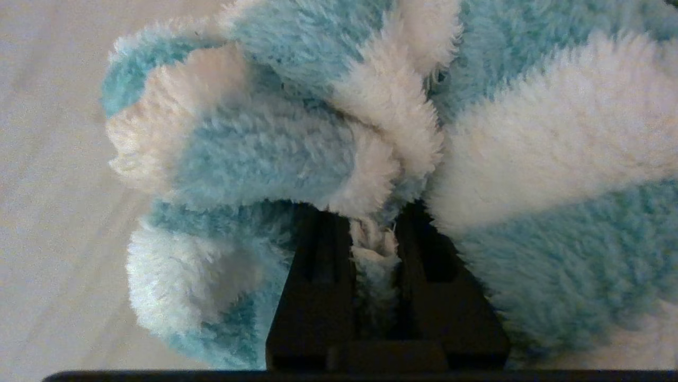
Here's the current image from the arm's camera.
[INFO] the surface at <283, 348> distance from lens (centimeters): 6
